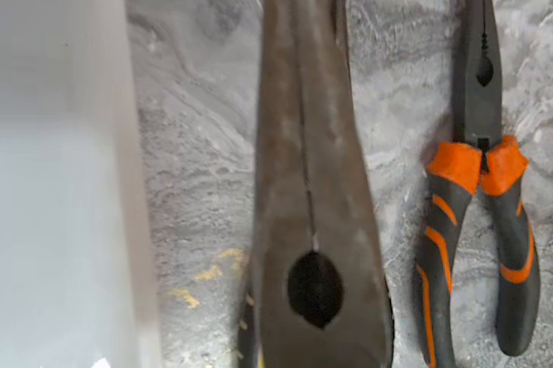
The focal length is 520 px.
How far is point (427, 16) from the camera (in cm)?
20.3
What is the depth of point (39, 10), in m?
0.16
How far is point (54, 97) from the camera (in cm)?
16.5
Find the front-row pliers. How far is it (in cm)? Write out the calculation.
Pixel: (481, 160)
Endpoints: (428, 167), (526, 160)
Size in the image = sqrt((526 - 428)^2 + (167 - 160)^2) = 98 px
Real size: about 4.2 cm
Distance = focal length * real size / size in the image = 520 * 4.2 / 98 = 22.3 cm
